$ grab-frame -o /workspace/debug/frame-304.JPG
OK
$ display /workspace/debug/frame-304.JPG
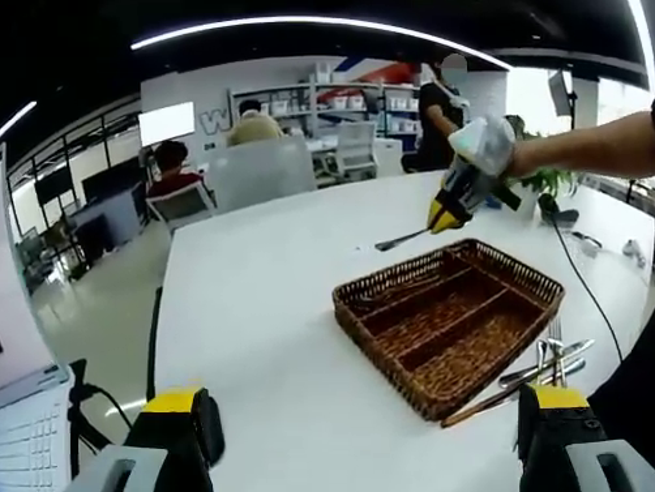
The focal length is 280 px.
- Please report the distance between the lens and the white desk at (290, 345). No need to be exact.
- 39cm or so.
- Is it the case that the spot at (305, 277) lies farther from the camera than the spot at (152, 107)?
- No
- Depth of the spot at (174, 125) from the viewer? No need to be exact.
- The spot at (174, 125) sits about 265cm away.
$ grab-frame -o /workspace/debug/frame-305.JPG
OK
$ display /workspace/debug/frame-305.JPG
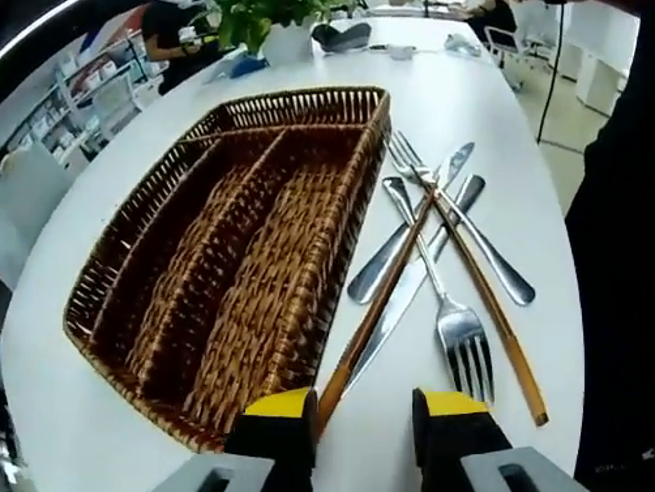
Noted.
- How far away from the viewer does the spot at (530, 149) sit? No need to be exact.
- That's 25cm.
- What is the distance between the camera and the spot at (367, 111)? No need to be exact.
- The camera is 30cm from the spot at (367, 111).
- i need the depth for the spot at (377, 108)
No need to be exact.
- It's 24cm away.
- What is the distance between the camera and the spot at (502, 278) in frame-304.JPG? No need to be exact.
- Looks like 47cm.
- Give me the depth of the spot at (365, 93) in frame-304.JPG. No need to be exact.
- Estimated at 411cm.
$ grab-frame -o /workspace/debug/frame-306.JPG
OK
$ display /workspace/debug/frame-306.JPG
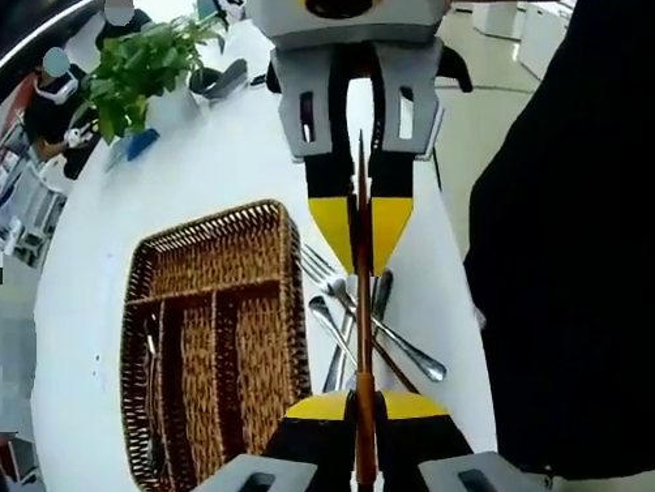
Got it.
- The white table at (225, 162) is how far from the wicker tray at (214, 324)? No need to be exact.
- ~31cm
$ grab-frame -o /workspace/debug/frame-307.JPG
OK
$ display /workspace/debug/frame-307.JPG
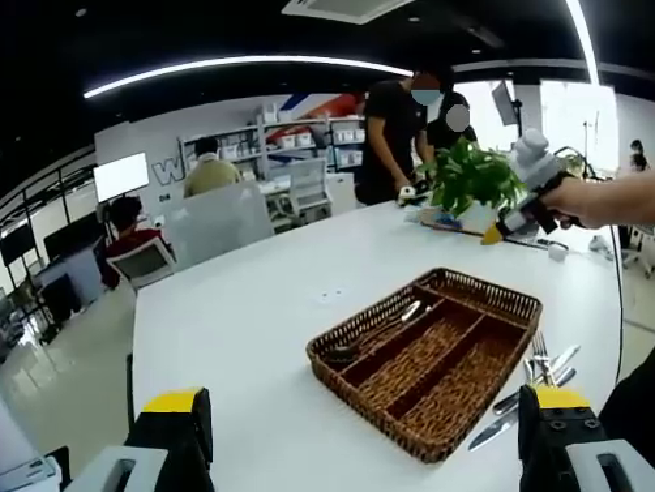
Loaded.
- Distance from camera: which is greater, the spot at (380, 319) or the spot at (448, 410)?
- It would be the spot at (380, 319).
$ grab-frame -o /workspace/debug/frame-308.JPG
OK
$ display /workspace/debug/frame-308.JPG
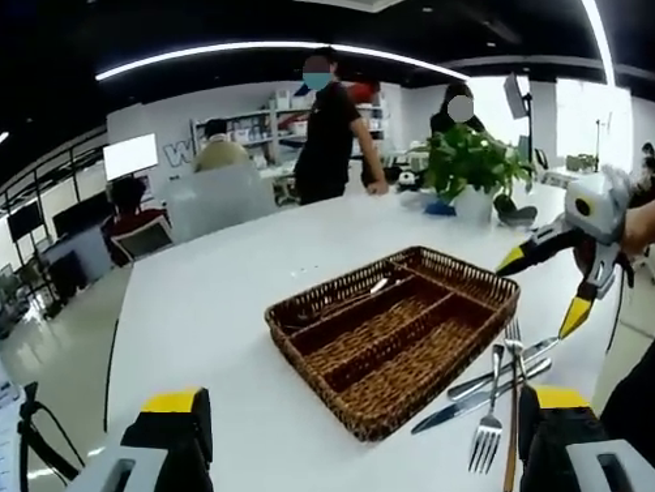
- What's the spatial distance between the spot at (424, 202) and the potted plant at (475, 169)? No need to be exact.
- The distance is about 35cm.
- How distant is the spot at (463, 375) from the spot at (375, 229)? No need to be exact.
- Roughly 60cm.
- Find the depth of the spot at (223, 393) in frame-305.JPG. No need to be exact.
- It's roughly 15cm from the lens.
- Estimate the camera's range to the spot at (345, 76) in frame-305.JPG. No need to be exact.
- The spot at (345, 76) in frame-305.JPG sits about 47cm away.
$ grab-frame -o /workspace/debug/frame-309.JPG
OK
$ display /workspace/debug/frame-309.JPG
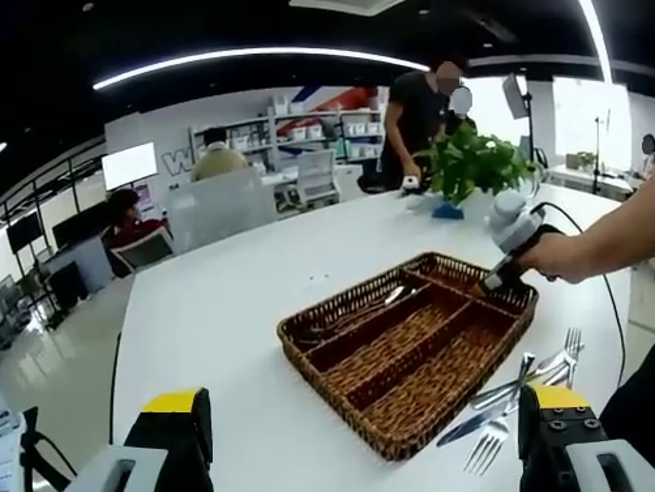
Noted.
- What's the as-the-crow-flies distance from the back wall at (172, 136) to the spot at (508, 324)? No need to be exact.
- My estimate is 559cm.
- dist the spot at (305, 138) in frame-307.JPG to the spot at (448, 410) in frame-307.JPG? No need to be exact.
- It comes to 547cm.
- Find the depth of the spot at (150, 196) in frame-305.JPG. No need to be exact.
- Close to 28cm.
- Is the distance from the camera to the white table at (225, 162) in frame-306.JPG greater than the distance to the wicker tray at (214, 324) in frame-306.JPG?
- Yes
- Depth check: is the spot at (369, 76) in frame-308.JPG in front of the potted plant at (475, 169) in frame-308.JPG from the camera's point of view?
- No
